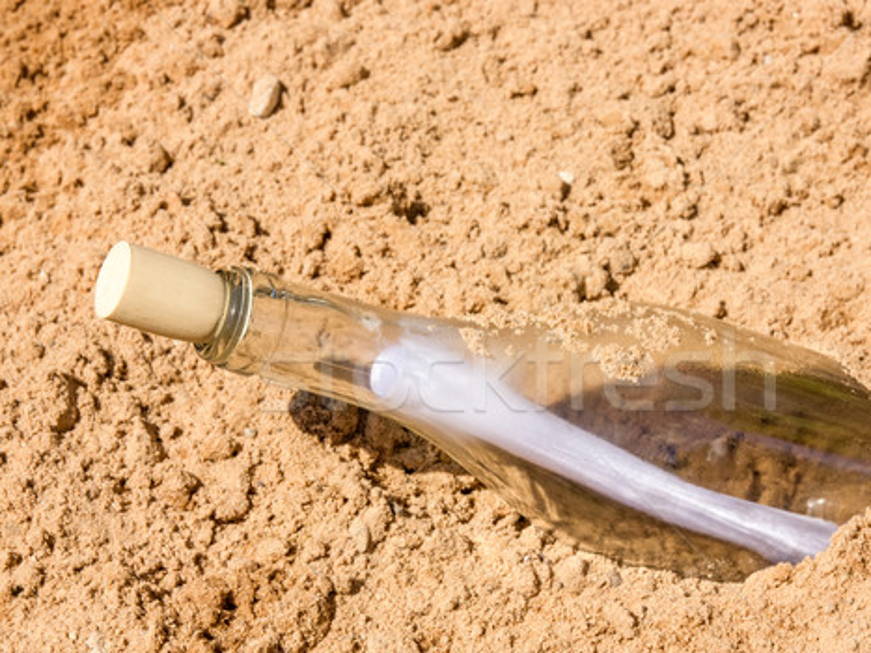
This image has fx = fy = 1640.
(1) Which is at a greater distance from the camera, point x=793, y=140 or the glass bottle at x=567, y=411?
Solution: point x=793, y=140
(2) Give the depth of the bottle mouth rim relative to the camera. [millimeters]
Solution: 438
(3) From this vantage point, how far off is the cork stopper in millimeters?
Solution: 427
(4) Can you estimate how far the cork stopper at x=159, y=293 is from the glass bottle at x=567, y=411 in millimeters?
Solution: 128
